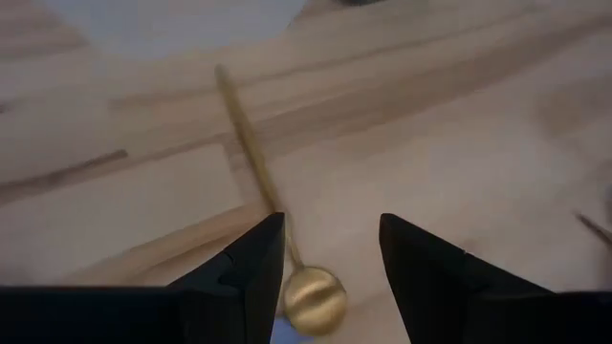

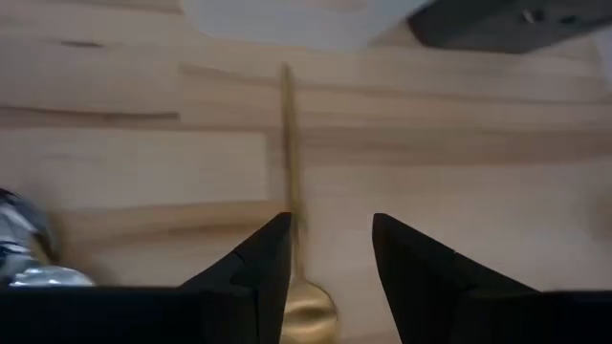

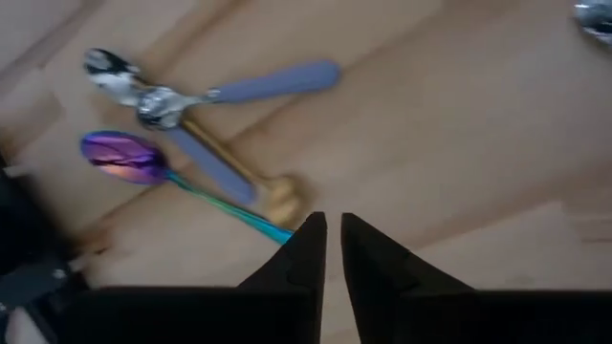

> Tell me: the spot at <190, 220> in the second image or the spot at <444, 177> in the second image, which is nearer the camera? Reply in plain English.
For the spot at <190, 220> in the second image versus the spot at <444, 177> in the second image, closer to the camera is the spot at <190, 220> in the second image.
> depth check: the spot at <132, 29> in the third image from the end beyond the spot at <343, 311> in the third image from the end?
no
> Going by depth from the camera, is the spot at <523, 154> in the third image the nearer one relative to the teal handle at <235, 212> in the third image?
yes
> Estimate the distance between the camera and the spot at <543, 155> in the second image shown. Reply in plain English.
The range from the camera to the spot at <543, 155> in the second image shown is 10.0 in.
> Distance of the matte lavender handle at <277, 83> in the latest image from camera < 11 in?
yes
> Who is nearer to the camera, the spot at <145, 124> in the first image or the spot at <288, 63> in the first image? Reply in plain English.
The nearer to the camera, of the spot at <145, 124> in the first image and the spot at <288, 63> in the first image, is the spot at <145, 124> in the first image.
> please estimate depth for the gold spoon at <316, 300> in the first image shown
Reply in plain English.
The photo places the gold spoon at <316, 300> in the first image shown at a depth of 7.6 in.
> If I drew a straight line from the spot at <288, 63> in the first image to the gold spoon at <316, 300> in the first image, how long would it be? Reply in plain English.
distance from the spot at <288, 63> in the first image to the gold spoon at <316, 300> in the first image is roughly 6.0 in
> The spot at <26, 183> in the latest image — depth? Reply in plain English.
From the lens, the spot at <26, 183> in the latest image is about 11.7 in away.
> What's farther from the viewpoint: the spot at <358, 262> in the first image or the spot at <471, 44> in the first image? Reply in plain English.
For the spot at <358, 262> in the first image versus the spot at <471, 44> in the first image, the deeper object is the spot at <471, 44> in the first image.
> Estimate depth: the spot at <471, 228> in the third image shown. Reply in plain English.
The depth at the spot at <471, 228> in the third image shown is 8.6 in.
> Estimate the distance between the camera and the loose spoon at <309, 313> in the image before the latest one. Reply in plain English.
The depth at the loose spoon at <309, 313> in the image before the latest one is 7.5 in.
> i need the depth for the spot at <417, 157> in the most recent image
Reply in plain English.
The spot at <417, 157> in the most recent image sits 8.4 in from the camera.
